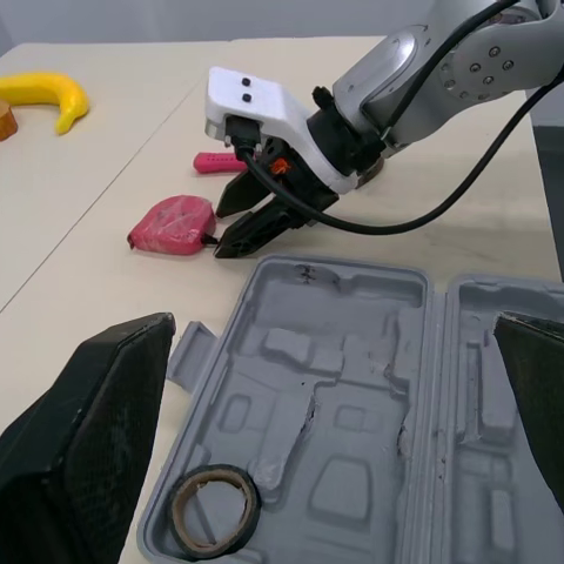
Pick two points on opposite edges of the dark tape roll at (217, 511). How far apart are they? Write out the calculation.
Real size ≈ 4.6 cm
Edge pixels: (168, 511), (260, 511)
Apparent size = 260 - 168 = 92 px
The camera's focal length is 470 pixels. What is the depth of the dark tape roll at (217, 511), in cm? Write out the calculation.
Distance = focal length * real size / apparent size = 470 * 4.6 / 92 = 23.5 cm
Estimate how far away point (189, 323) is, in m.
0.311
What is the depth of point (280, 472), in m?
0.248
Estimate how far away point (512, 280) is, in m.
0.309
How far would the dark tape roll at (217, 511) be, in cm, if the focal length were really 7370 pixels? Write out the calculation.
Distance = focal length * real size / apparent size = 7370 * 4.6 / 92 = 368.5 cm
